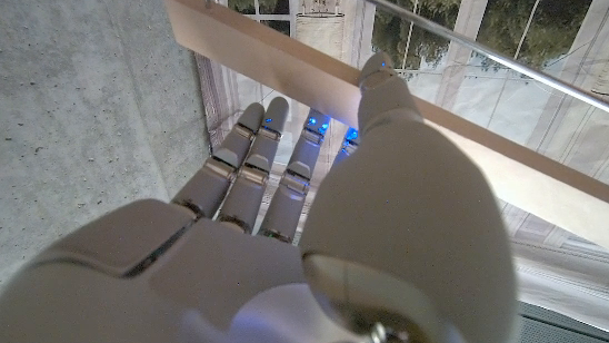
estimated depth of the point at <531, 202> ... 144 mm
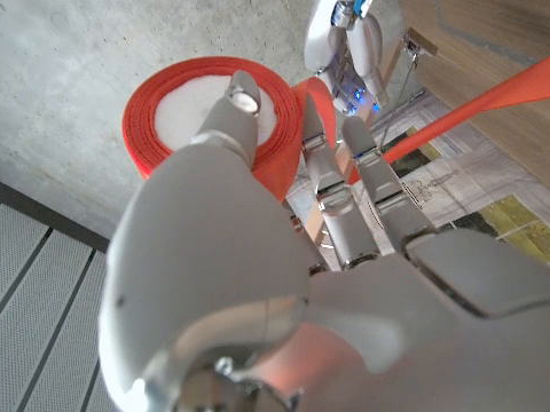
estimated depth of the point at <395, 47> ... 398 mm
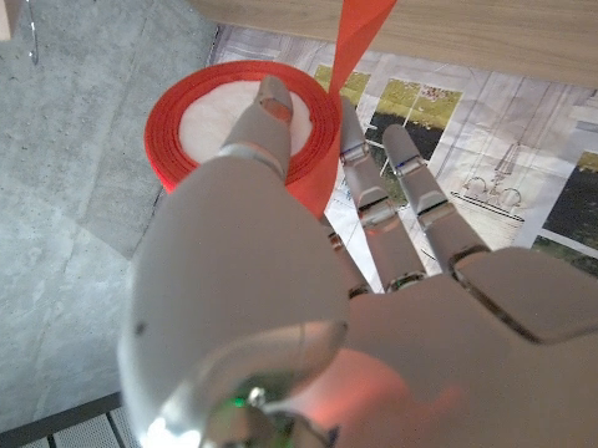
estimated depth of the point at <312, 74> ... 696 mm
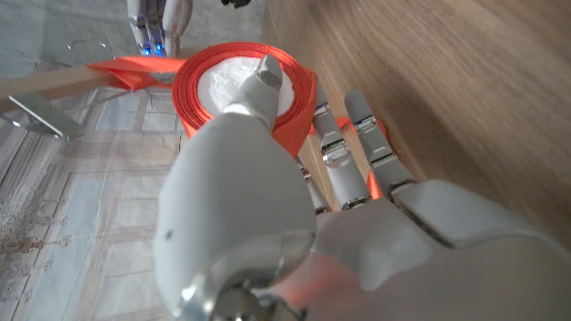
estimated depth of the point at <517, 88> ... 136 mm
